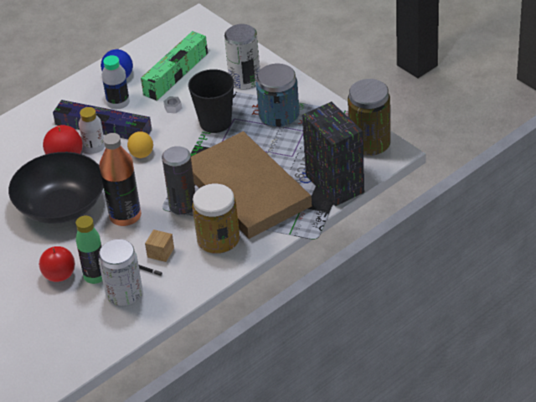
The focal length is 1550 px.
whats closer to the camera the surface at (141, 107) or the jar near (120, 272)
It looks like the jar near (120, 272) is nearer.

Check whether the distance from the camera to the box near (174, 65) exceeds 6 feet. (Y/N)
Y.

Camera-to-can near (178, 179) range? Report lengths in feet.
About 9.3 feet from the camera.

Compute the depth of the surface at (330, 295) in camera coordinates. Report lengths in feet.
7.5 feet.

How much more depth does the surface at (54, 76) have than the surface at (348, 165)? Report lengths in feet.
by 5.3 feet

